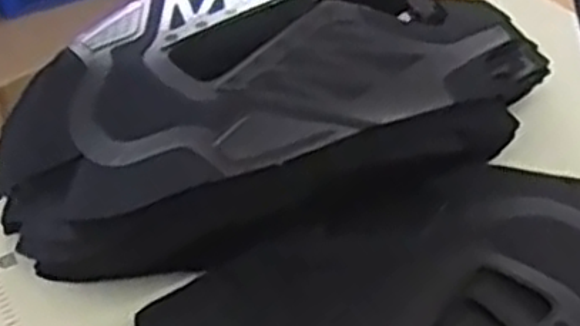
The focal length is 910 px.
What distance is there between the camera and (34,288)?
0.521 metres

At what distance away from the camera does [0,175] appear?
530 millimetres

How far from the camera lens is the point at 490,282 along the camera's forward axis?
1.530 ft

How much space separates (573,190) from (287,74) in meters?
0.175

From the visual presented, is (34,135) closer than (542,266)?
No

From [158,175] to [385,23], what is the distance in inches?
7.31

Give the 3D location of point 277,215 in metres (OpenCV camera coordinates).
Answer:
(-0.007, 0.029, 0.506)

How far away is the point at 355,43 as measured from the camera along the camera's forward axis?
0.551m

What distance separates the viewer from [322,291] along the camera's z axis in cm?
46.8

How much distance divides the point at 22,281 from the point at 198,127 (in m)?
0.143

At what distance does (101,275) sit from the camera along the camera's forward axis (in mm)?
503

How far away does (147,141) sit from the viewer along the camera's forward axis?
0.493m

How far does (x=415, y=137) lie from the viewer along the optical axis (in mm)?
512

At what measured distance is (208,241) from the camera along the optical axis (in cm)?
49.5

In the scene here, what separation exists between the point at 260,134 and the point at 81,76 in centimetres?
12.3

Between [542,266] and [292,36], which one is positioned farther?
[292,36]

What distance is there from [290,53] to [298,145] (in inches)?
3.02

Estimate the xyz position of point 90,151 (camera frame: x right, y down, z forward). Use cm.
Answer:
(-11.2, -0.6, 50.5)

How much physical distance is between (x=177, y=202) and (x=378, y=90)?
5.44 inches

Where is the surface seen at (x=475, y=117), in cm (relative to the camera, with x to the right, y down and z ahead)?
(10.6, -2.7, 54.3)

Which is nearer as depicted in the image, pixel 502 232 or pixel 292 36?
pixel 502 232
